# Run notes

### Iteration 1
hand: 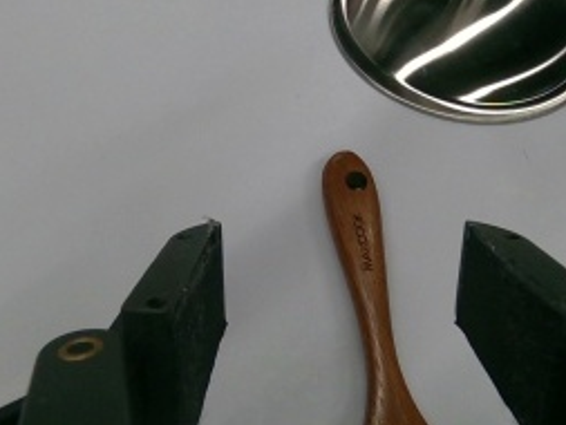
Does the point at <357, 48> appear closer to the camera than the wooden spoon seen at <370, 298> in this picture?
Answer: no

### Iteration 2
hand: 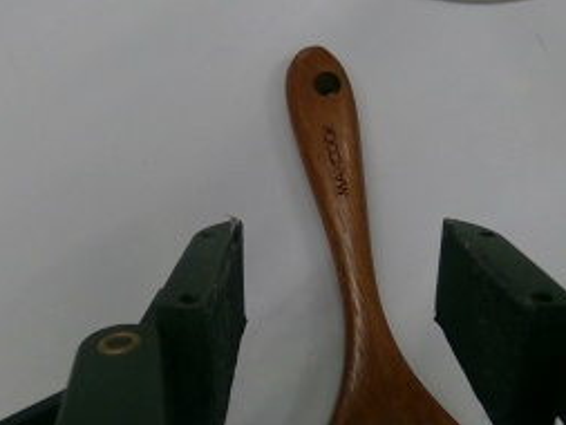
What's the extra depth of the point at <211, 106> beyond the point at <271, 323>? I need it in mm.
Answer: 25mm
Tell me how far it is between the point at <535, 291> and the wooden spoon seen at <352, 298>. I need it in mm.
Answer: 83mm
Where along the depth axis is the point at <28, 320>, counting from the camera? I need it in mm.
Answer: 160mm
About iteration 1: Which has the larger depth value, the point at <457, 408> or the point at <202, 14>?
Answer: the point at <202, 14>

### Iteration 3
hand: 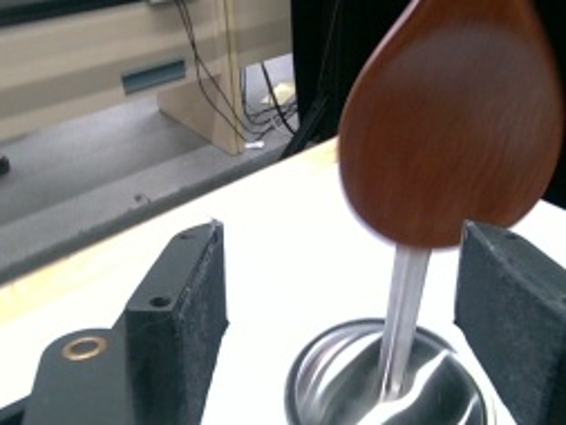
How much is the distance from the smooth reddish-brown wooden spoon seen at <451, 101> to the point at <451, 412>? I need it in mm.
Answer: 235mm
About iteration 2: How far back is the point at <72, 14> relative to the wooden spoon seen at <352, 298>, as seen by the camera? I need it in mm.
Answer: 46mm
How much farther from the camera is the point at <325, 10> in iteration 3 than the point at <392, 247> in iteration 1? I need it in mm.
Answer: 1338mm
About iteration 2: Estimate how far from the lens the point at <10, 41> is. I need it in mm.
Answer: 194mm
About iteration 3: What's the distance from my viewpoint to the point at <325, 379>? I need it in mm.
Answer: 350mm
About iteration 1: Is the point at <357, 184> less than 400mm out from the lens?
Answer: yes
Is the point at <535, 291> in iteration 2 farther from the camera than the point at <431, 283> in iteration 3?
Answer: no
